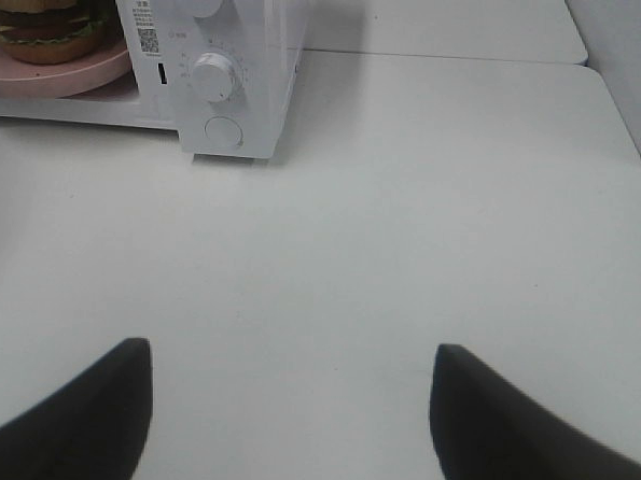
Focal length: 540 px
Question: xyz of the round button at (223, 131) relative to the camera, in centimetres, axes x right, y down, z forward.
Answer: (-6.6, -9.8, 48.8)

